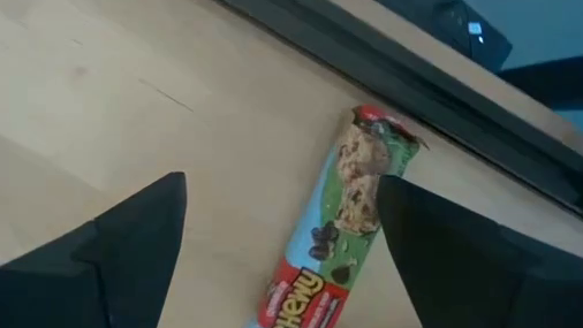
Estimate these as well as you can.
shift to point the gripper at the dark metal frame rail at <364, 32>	40 millimetres to the right, then 41 millimetres up.
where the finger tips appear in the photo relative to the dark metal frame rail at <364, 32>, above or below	Below.
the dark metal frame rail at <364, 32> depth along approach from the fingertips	71 millimetres.
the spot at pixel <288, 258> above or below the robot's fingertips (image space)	Below.
